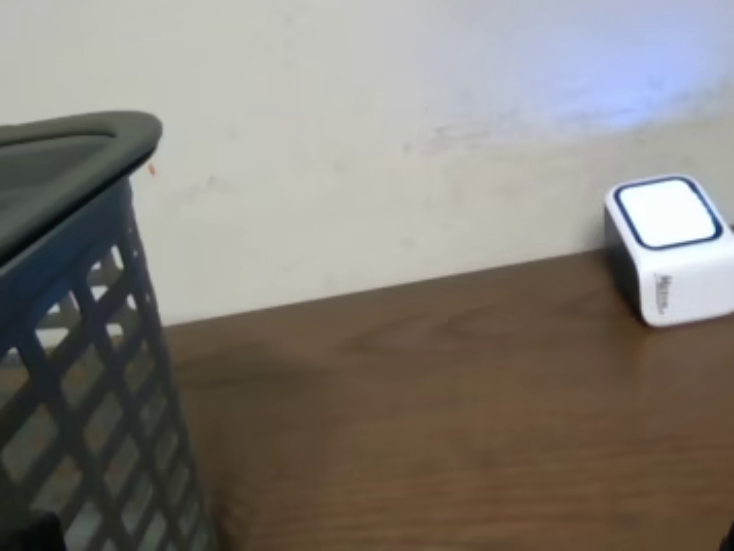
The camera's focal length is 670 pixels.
> Which of the spot at (50,169) or the spot at (461,3) is the shorter distance from the camera?
spot at (50,169)
> Tell me the distance between the spot at (461,3) and the spot at (558,379). (Unit: centimetres) Leave out the unit.
33.2
> Order the spot at (21,393) and the spot at (303,329) by distance to the camera: which is closest?
spot at (21,393)
> What's the distance from my viewpoint to the spot at (681,473), in centimetres? Leave out the unit.
41.2
> depth of the spot at (558,379)
(Unit: centimetres) Leave out the unit.
51.8
> How far is the spot at (21,393) away from the spot at (161,93), in centimetres? Leave out the unit.
45.6
